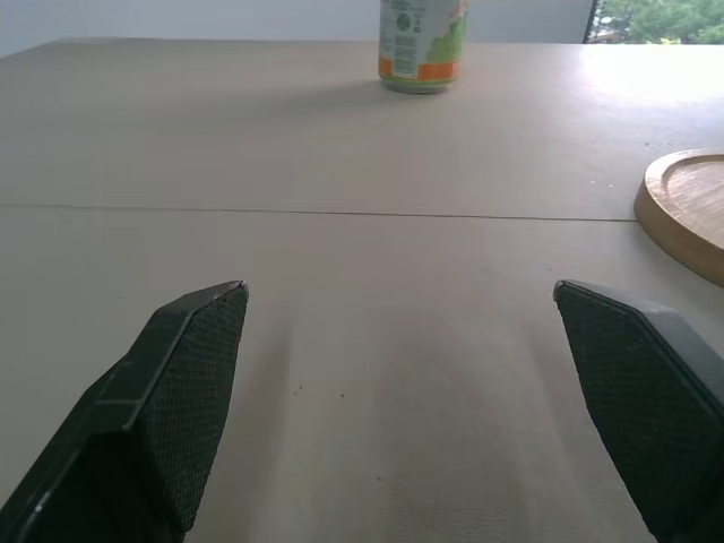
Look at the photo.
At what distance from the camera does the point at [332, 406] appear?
0.121 m
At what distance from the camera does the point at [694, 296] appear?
0.160 m
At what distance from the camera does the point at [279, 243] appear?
0.184 m
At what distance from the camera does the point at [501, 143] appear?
0.279 m
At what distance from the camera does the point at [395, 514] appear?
0.099 m
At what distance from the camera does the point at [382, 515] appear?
0.099 m
